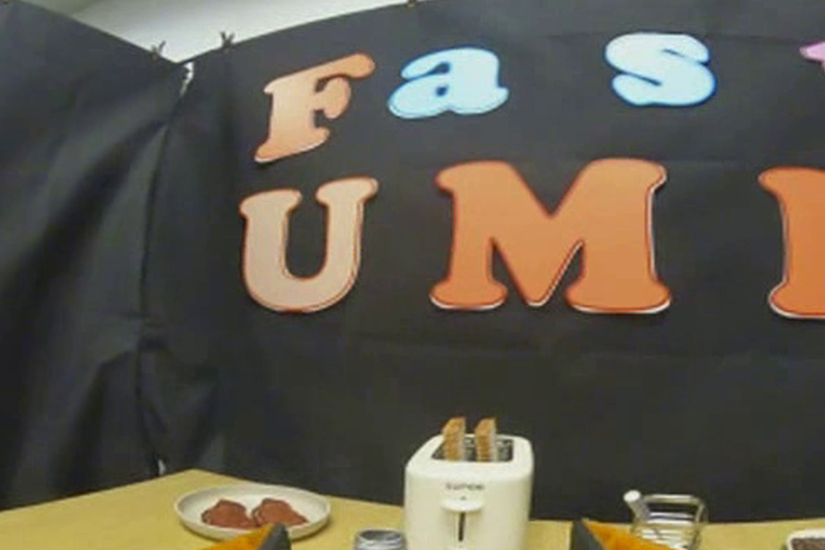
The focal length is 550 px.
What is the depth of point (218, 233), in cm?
107.5
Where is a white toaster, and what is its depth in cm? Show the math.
Position in the image: (471, 498)
Edges: (405, 506), (530, 506)
Span in the image = 530 - 405 = 125 px
True span ≈ 12.3 cm
Distance = focal length × true span / span in the image = 550 × 12.3 / 125 = 54.1 cm
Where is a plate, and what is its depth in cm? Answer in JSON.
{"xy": [245, 493], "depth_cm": 81.4}
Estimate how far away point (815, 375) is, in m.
0.648
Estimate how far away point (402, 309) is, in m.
0.902
